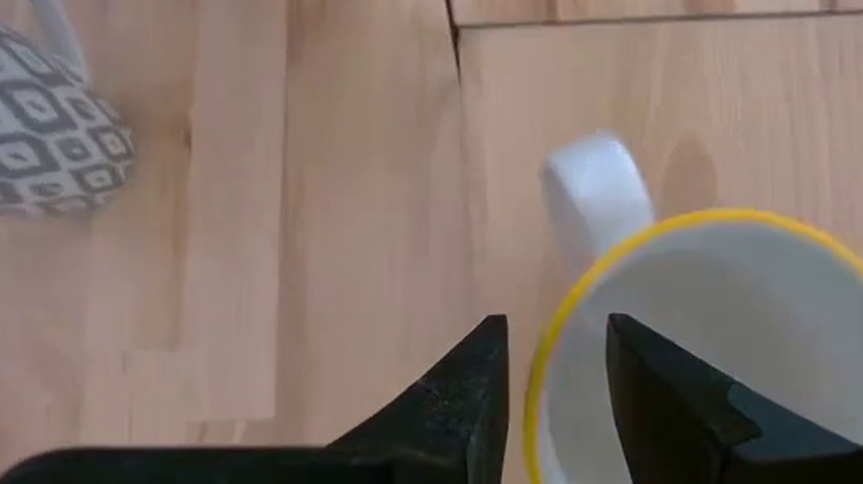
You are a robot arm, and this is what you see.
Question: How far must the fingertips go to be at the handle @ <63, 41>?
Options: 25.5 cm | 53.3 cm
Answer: 25.5 cm

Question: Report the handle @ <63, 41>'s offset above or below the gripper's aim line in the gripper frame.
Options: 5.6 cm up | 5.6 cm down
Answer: 5.6 cm up

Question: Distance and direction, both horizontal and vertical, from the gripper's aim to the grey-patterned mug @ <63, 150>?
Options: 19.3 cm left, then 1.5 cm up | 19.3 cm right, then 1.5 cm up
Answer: 19.3 cm left, then 1.5 cm up

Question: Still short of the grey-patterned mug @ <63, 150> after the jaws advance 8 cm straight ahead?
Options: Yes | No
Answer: Yes

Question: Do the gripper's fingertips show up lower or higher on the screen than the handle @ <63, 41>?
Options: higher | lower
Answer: lower

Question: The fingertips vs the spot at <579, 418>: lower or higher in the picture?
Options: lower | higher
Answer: higher

